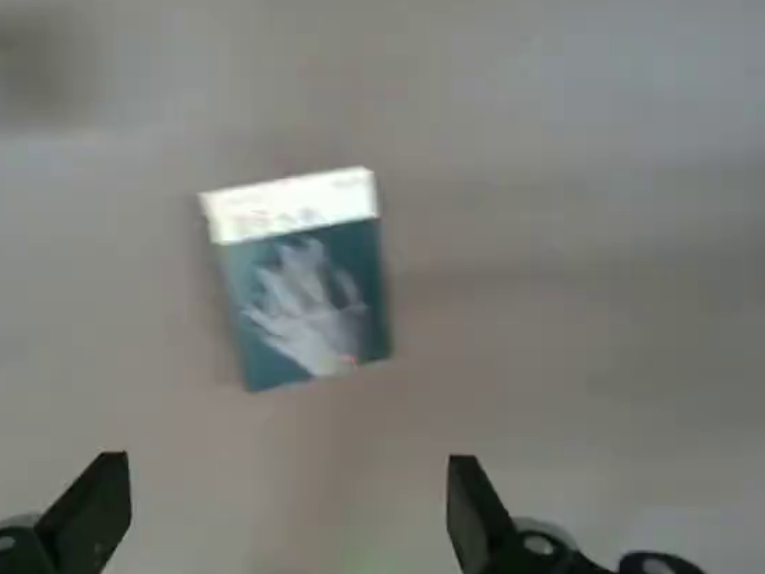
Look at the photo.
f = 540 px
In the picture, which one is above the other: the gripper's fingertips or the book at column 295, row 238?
the book at column 295, row 238

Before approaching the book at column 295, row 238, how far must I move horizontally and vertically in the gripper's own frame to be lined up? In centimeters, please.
left by 2.4 centimeters, up by 5.0 centimeters

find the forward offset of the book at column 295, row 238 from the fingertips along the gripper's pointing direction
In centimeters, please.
39.7 centimeters

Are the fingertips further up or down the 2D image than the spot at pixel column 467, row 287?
down

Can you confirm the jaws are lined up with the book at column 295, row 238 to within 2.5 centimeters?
no

